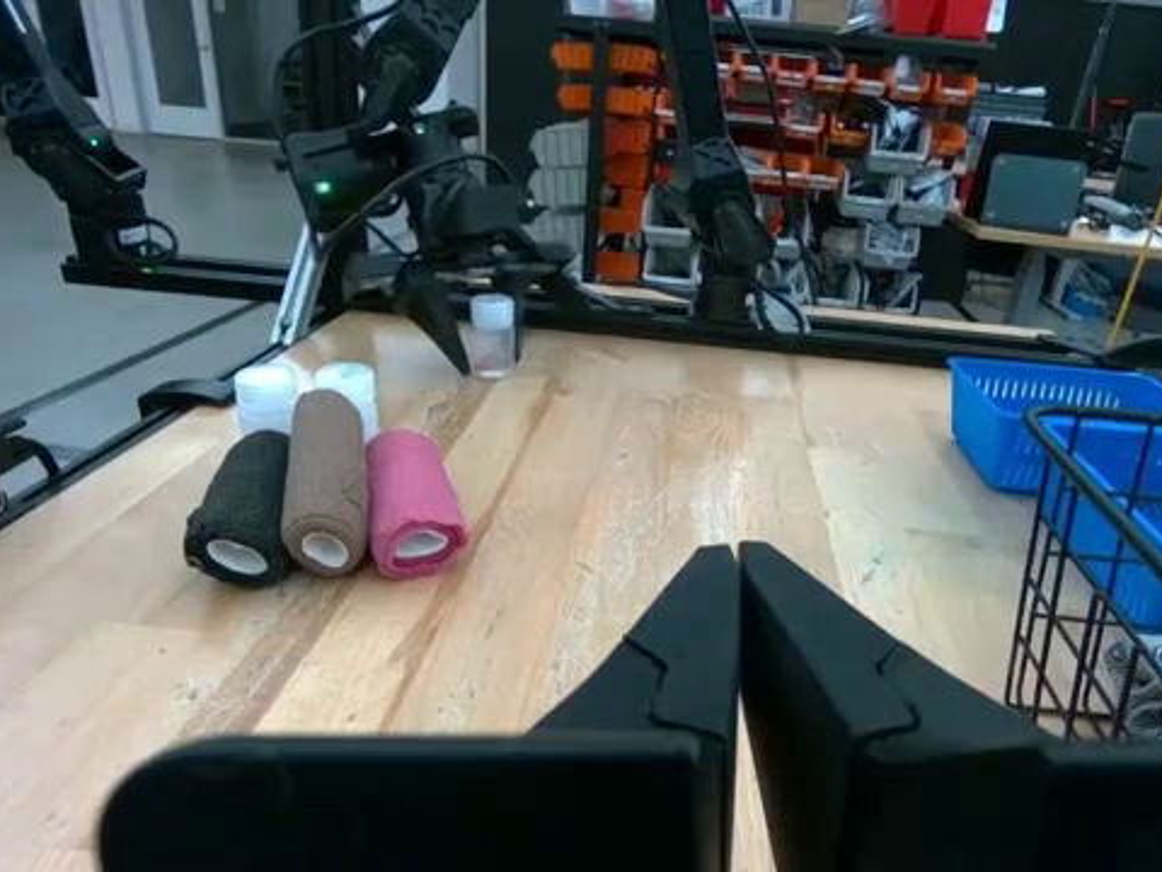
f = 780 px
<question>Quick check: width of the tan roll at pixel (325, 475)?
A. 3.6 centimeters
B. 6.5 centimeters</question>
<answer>A.</answer>
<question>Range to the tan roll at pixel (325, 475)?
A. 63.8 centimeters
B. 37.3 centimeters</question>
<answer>B.</answer>
